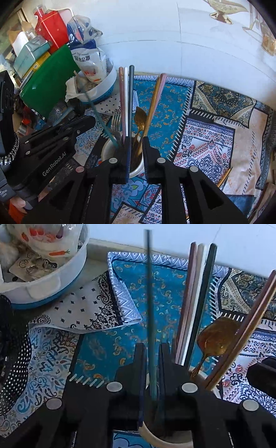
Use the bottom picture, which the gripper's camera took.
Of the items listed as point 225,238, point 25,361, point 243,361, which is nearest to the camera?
point 25,361

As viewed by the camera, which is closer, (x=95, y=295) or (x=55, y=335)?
(x=55, y=335)

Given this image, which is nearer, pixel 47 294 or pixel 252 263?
pixel 47 294

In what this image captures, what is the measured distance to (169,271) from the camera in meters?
0.36

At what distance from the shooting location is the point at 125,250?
33.7cm

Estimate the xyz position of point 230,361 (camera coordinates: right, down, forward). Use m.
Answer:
(0.082, 0.025, 0.164)

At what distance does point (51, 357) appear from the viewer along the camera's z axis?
0.28 m

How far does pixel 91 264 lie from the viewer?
0.35 meters

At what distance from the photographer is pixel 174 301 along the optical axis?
34.9 cm

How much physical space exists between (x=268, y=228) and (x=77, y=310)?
350 millimetres

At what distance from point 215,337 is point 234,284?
0.795 feet

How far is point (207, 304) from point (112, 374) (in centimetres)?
22.0

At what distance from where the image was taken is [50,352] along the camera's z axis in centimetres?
28.1

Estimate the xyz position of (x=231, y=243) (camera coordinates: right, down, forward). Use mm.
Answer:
(165, -158, 289)

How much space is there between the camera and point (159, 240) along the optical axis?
31.7 cm

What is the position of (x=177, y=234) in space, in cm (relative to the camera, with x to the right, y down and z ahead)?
(6.7, -17.3, 29.9)

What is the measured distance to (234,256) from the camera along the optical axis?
312mm

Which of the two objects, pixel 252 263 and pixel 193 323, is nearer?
pixel 193 323

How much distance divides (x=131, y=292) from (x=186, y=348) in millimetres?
197

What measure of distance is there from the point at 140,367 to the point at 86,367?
0.20m

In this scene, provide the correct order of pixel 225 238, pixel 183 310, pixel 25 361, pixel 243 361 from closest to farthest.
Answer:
1. pixel 183 310
2. pixel 25 361
3. pixel 225 238
4. pixel 243 361

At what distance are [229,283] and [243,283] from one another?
3.1 centimetres

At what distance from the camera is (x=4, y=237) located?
249 millimetres
